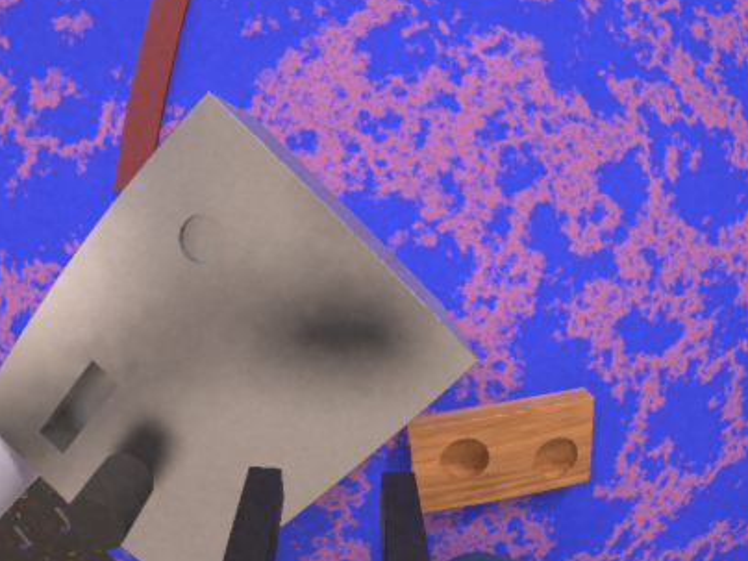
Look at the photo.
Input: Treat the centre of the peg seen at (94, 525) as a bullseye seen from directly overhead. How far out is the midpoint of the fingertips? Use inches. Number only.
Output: 4
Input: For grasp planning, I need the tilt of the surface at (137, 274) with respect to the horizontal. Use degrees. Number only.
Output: 0
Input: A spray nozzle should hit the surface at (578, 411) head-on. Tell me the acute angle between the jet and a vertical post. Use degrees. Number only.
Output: 1
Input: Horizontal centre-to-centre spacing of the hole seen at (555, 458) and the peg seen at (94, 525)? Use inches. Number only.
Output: 8
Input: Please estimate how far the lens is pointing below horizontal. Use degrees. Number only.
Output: 78
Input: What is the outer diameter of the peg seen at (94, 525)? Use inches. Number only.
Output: 1
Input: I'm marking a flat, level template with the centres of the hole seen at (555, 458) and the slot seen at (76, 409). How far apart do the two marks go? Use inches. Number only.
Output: 9
